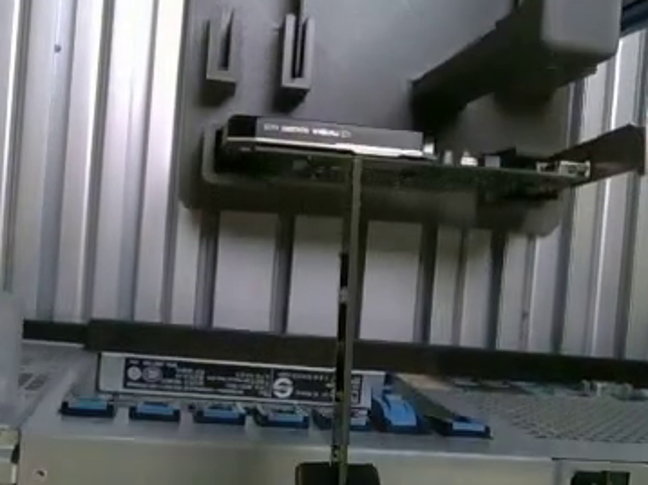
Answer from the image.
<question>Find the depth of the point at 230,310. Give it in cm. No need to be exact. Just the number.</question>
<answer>37</answer>
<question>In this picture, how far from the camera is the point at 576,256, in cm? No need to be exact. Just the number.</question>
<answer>41</answer>
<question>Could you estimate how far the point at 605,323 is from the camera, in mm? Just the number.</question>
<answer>414</answer>
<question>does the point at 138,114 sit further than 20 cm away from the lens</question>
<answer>yes</answer>
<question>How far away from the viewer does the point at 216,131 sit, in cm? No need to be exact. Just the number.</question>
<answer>33</answer>
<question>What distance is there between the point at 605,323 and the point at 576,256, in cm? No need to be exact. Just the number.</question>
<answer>4</answer>
